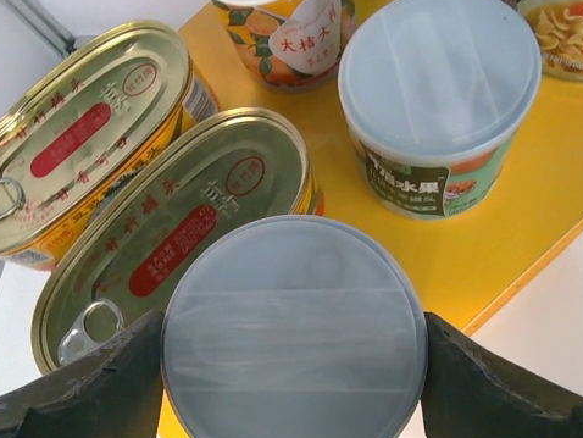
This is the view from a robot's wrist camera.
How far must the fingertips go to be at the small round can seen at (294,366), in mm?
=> 20mm
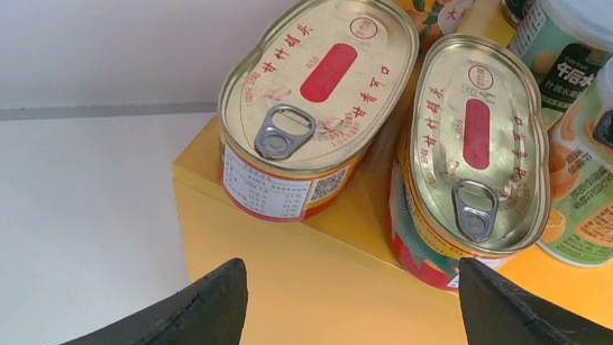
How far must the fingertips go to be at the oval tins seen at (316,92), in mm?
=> 95mm
